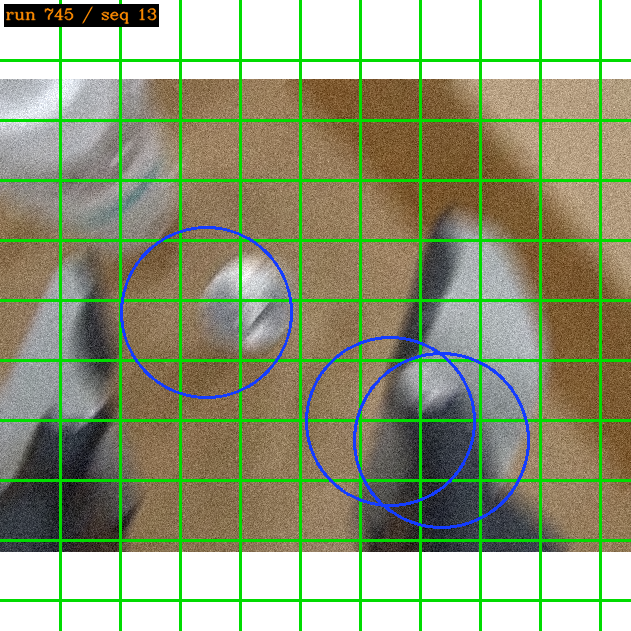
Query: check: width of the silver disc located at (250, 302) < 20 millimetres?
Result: Nope.
